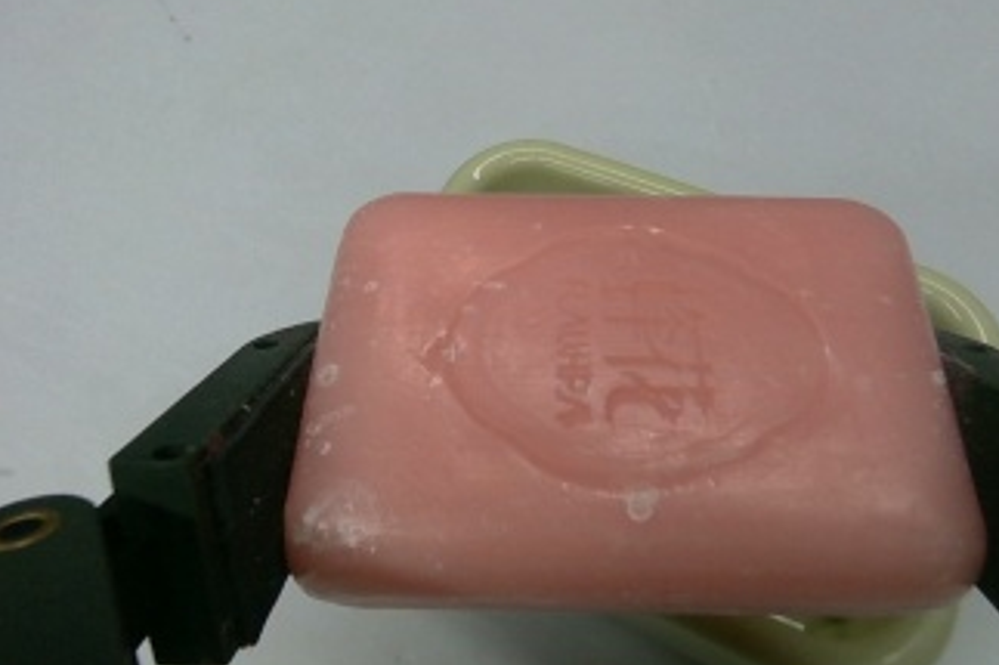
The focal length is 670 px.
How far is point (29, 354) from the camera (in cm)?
17.9
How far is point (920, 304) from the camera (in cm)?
8.3
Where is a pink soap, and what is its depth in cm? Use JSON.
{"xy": [629, 419], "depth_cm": 7.3}
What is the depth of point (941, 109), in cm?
19.7
